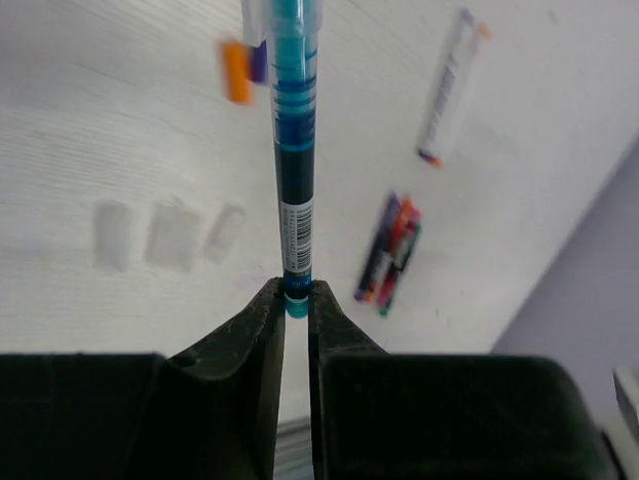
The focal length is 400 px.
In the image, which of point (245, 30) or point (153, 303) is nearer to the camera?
point (245, 30)

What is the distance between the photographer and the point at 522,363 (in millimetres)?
34

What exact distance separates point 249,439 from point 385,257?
34.2cm

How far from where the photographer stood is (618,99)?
55.4 cm

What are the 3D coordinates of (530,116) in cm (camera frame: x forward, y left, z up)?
(44.2, -23.0, 13.5)

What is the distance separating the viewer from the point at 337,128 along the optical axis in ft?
0.963

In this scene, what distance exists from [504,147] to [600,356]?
45.5 cm

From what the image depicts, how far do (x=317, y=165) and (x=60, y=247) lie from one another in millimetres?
174

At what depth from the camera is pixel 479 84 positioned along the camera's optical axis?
36.4cm

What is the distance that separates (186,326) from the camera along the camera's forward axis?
0.302 m

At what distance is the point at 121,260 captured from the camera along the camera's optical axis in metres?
0.245

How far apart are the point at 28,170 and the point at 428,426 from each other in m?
0.227

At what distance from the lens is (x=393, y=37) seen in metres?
0.283

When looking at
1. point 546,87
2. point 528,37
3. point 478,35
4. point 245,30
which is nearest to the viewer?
point 245,30

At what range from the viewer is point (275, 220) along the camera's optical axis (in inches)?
11.90

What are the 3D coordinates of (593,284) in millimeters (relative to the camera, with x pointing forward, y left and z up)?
(676, -459, -74)

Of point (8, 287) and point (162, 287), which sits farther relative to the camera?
point (162, 287)

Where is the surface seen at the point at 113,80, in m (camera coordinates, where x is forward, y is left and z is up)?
(0.196, 0.102, 0.079)

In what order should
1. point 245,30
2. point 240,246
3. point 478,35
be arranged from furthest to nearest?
point 478,35 > point 240,246 > point 245,30

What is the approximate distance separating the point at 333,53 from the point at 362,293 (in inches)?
9.19

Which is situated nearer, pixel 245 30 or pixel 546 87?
pixel 245 30

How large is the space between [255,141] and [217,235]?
70 millimetres

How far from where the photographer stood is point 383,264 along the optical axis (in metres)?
0.410
